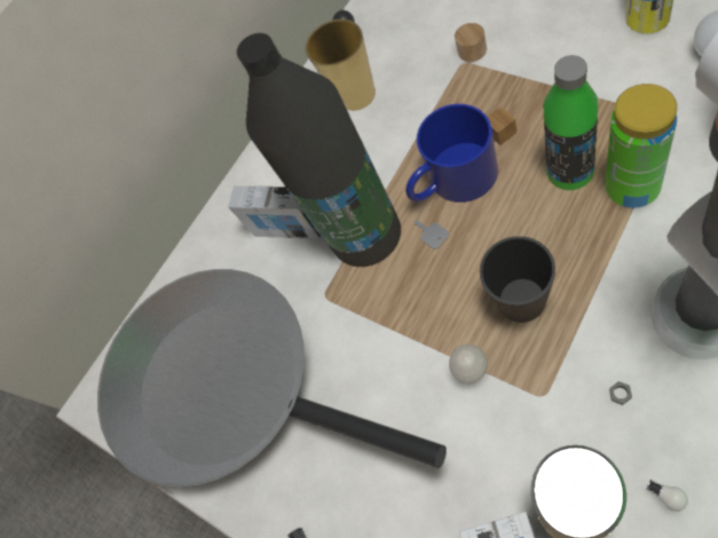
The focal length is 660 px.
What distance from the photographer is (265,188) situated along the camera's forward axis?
76.4 centimetres

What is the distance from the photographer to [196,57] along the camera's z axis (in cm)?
89.0

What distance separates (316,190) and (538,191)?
276 millimetres

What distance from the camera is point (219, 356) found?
2.527ft

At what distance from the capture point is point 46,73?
73.3cm

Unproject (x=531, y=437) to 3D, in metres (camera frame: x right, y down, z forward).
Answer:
(0.170, 0.166, 0.635)

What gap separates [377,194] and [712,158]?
375 millimetres

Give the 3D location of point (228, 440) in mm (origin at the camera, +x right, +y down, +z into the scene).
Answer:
(-140, 185, 723)

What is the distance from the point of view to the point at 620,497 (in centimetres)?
49.2

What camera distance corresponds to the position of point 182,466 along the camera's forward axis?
0.72 m

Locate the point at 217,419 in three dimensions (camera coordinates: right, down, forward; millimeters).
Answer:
(-155, 165, 738)

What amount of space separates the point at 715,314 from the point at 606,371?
0.12m

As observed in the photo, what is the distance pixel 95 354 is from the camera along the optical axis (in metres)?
0.94

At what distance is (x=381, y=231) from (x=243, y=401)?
24.1 cm

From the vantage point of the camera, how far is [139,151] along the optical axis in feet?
2.86

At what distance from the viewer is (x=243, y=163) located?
0.89 m
